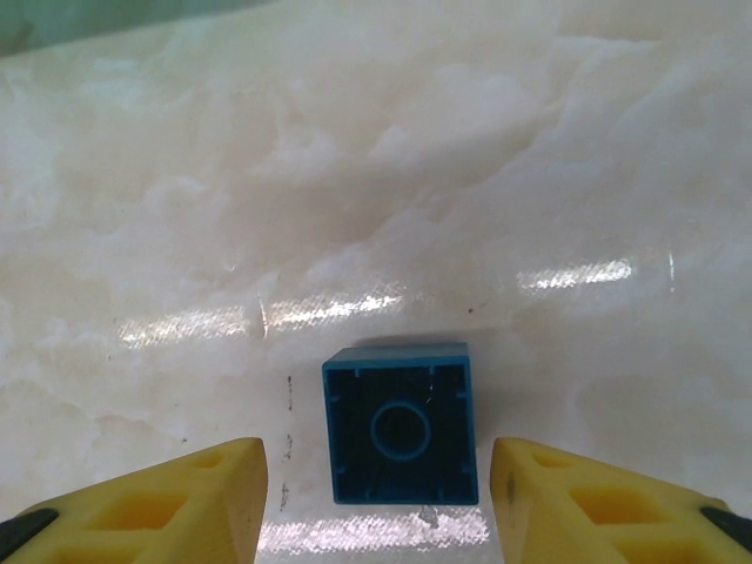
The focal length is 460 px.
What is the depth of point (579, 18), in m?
0.109
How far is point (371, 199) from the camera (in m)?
0.120
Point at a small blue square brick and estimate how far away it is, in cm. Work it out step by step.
Location: (397, 400)
Opposite edges: (330, 431), (473, 422)
Span in the image = √((473 - 330)² + (431 - 422)²) = 143 px
True span ≈ 3.0 cm
Depth = focal length × true span / span in the image = 460 × 3.0 / 143 = 9.7 cm
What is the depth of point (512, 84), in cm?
11.2
